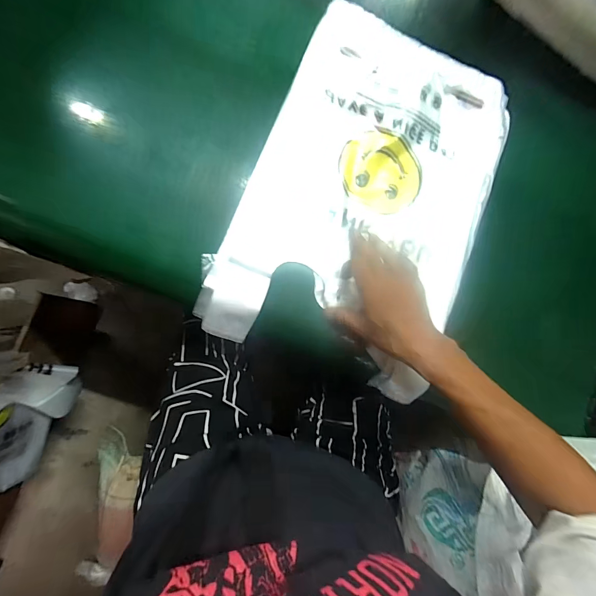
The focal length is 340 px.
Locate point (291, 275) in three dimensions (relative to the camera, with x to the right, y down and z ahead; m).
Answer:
(-0.008, -0.028, 0.425)

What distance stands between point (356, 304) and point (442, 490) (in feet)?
1.417

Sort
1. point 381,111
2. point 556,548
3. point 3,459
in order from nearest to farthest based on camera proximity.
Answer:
point 556,548 → point 381,111 → point 3,459

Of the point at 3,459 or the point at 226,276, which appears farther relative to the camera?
the point at 3,459

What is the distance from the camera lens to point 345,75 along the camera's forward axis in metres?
0.451

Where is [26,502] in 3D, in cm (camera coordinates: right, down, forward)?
(-69.8, 52.6, 87.1)

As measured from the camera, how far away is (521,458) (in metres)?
0.319

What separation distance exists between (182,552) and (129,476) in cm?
25.4

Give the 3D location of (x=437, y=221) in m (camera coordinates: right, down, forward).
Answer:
(0.192, -0.105, 0.467)

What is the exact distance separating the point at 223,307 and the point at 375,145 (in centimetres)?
29.4

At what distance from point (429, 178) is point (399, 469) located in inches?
22.39

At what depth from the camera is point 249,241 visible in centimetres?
41.5

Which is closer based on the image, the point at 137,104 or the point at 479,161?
the point at 137,104

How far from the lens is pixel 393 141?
0.459 metres

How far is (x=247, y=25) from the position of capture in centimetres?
43.3

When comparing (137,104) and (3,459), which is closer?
(137,104)

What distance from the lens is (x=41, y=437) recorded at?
704 millimetres

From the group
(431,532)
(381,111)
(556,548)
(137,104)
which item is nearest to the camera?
(556,548)

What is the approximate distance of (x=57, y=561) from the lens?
0.907 metres

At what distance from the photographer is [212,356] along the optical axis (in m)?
0.512

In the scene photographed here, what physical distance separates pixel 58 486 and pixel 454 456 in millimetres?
999

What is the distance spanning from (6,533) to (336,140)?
1.187 meters

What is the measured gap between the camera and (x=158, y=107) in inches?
15.61
